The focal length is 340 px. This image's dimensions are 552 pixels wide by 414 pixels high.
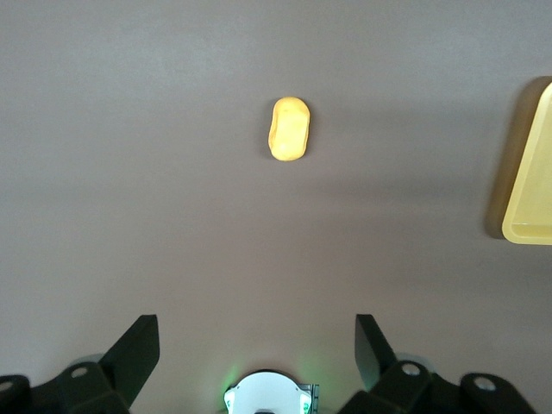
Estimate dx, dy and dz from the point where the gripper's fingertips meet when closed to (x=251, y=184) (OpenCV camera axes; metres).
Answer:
(-0.035, -0.106, 0.393)

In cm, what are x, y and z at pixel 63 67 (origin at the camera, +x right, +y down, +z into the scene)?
(-33.0, -21.9, 50.7)

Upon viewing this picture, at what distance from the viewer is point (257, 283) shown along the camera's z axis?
2.043ft

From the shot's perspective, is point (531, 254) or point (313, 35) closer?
point (313, 35)

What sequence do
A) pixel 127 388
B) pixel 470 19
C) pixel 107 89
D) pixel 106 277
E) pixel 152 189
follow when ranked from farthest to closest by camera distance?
pixel 106 277 → pixel 152 189 → pixel 107 89 → pixel 470 19 → pixel 127 388

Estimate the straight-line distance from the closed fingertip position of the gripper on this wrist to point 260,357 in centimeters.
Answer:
57.3

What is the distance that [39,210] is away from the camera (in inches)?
23.43

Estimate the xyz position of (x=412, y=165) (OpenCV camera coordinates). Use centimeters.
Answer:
(21.4, -7.3, 53.1)

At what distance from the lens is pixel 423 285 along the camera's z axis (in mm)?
606

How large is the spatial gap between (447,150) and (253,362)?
0.545 m

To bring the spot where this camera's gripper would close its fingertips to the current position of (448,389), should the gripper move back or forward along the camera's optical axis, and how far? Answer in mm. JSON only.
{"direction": "back", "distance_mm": 62}

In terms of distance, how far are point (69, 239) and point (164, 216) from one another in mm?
193

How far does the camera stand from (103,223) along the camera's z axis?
59.8 centimetres

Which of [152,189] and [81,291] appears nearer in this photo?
[152,189]

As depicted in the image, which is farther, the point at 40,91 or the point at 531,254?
the point at 531,254

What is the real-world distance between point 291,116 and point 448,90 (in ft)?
0.780

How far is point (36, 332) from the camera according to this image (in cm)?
69.4

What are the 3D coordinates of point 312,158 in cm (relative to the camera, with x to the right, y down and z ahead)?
(5.4, -8.4, 53.7)

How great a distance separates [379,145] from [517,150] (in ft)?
0.705

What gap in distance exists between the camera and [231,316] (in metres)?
0.653

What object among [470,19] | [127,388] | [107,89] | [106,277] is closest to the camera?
[127,388]

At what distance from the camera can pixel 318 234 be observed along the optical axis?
58.2 cm

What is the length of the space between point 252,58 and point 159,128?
18.4cm

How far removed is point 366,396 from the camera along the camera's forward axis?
3.40 inches

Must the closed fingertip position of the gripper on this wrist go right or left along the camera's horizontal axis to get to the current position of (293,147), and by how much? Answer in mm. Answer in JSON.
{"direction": "right", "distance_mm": 32}

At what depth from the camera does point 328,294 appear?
0.623 m

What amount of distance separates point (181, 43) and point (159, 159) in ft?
0.596
